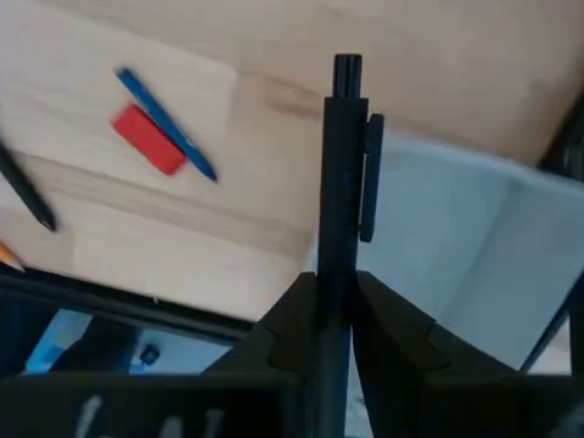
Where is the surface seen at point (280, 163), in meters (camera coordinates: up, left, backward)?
(0.037, 0.008, -0.265)

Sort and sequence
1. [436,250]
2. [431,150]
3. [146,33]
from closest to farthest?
[431,150] → [146,33] → [436,250]

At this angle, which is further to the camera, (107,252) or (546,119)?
(107,252)

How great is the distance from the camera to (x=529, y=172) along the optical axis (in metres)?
0.19

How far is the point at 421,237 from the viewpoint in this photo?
0.28 m

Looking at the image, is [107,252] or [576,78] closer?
[576,78]

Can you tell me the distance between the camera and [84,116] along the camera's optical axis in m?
0.26

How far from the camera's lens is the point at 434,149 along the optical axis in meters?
0.19

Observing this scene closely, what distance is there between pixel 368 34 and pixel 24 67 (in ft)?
0.68

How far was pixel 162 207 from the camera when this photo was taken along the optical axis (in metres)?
0.28

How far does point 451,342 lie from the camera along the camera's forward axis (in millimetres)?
65

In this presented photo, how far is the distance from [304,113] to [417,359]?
0.21m

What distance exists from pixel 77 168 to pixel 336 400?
24.6 centimetres

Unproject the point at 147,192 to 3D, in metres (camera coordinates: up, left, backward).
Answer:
(0.018, 0.100, -0.278)

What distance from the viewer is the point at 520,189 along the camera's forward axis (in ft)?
0.82

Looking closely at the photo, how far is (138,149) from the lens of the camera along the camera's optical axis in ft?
0.85

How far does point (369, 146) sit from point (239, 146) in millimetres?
181

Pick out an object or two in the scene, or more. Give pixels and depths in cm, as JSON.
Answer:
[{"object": "slim black pen", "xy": [341, 183], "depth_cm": 9.1}, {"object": "translucent grey plastic bin", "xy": [484, 260], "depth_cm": 27.3}, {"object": "small red block", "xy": [150, 140], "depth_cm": 25.6}]
